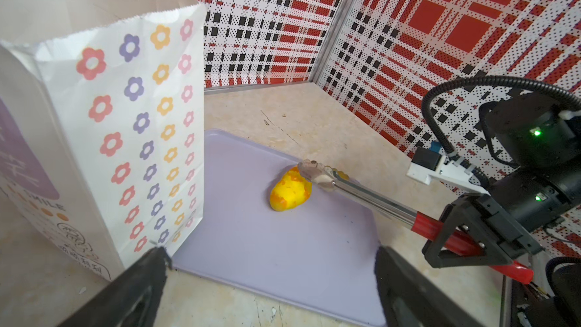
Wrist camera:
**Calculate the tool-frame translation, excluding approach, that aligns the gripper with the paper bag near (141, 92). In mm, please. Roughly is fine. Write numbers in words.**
left by seventy-nine millimetres, up by forty-eight millimetres

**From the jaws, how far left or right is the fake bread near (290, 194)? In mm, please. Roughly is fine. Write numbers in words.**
right by thirty-nine millimetres

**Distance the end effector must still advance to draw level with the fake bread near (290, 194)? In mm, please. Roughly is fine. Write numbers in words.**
two hundred forty-two millimetres

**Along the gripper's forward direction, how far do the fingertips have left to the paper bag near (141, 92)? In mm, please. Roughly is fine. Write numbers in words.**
seventy-three millimetres

